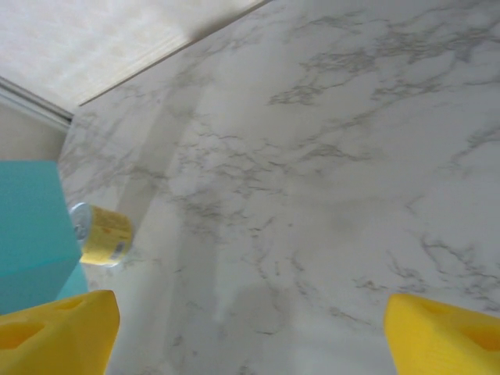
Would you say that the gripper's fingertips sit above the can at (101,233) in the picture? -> no
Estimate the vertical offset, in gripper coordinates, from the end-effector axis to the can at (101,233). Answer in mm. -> 135 millimeters down
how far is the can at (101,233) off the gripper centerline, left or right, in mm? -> 187 millimeters to the left
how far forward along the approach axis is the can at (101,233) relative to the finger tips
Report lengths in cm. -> 25.1 centimeters
